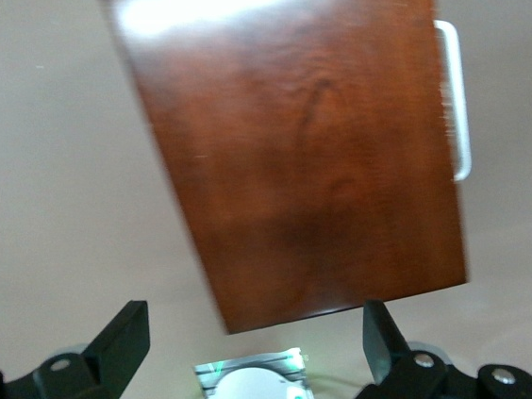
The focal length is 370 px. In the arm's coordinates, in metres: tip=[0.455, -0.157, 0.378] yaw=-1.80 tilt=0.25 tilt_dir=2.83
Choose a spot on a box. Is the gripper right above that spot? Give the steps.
Box: at (294, 135)
Going straight down, the gripper lands at: (271, 181)
Error right in the image ≈ 0.020 m
Error up in the image ≈ 0.042 m
Image right, in the arm's axes = (cos(yaw), sin(yaw)) = (cos(-1.80), sin(-1.80)) = (-0.227, -0.974)
Image up, in the arm's axes = (-sin(yaw), cos(yaw)) = (0.974, -0.227)
Move = error right × image right + error up × image up = 0.020 × (-0.227, -0.974) + 0.042 × (0.974, -0.227) = (0.036, -0.029) m
Goal = tip + move = (0.455, -0.157) + (0.036, -0.029) = (0.491, -0.186) m
Distance to move = √(0.036² + (-0.029)²) = 0.046 m
Lined up (within 0.02 m)? 0.046 ≥ 0.02, so no
